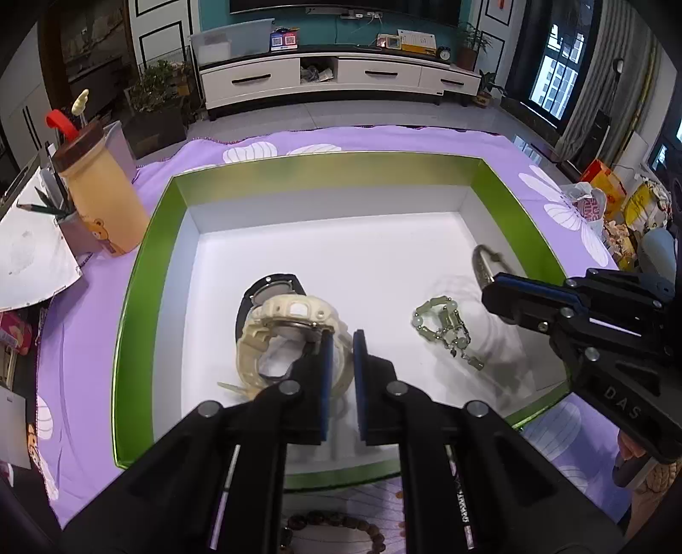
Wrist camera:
(1) Is the separation between point (339, 284) and the camera under 0.12 meters? True or false?
Solution: False.
(2) What is the direct line distance between point (339, 284) and point (213, 288)? Report lengths in m.
Solution: 0.103 meters or so.
(3) Which one is more distant from the lens: point (460, 263) or point (454, 330)?
Solution: Looks like point (460, 263).
(4) Find the distance between point (115, 255) and the camera. Report lengths in m.
Solution: The camera is 0.208 meters from point (115, 255).
